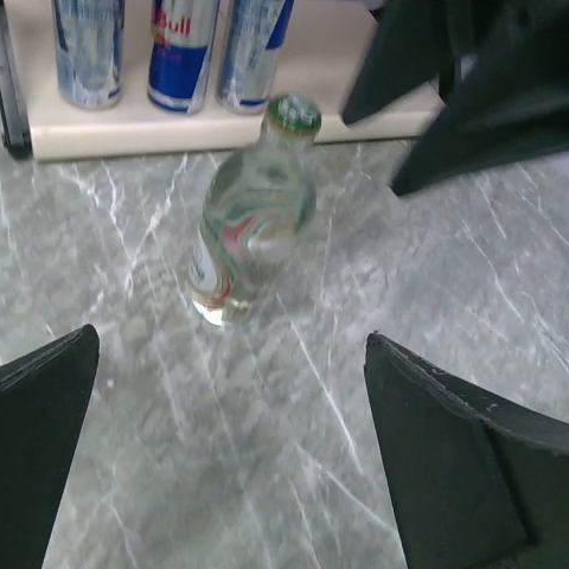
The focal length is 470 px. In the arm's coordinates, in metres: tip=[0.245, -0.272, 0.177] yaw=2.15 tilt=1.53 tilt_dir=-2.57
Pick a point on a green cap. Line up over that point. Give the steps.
Green cap: at (293, 113)
Where the gripper would land: (172, 476)
Gap right in the image ≈ 0.023 m
Gap up in the image ≈ 0.120 m
Image right, in the arm's axes = (cos(yaw), sin(yaw)) = (cos(2.15), sin(2.15)) = (-0.547, 0.837)
Image up, in the arm's axes = (-sin(yaw), cos(yaw)) = (-0.837, -0.547)
Move = gap right · image right + gap up · image up = 0.023 · (-0.547, 0.837) + 0.120 · (-0.837, -0.547) = (-0.113, -0.046) m
Goal = tip + move = (0.245, -0.272) + (-0.113, -0.046) = (0.132, -0.318) m
Distance to move = √((-0.113)² + (-0.046)²) = 0.122 m
Lined up before moving (within 0.02 m)? 0.122 ≥ 0.02, so no
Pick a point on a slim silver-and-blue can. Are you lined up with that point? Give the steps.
Slim silver-and-blue can: at (256, 30)
Where the gripper would land: (172, 476)
Gap right in the image ≈ 0.018 m
Gap up in the image ≈ 0.320 m
Image right, in the arm's axes = (cos(yaw), sin(yaw)) = (cos(2.15), sin(2.15)) = (-0.547, 0.837)
Image up, in the arm's axes = (-sin(yaw), cos(yaw)) = (-0.837, -0.547)
Move = gap right · image right + gap up · image up = 0.018 · (-0.547, 0.837) + 0.320 · (-0.837, -0.547) = (-0.278, -0.160) m
Goal = tip + move = (0.245, -0.272) + (-0.278, -0.160) = (-0.033, -0.432) m
Distance to move = √((-0.278)² + (-0.160)²) = 0.321 m
Lined up (within 0.02 m)? 0.321 ≥ 0.02, so no
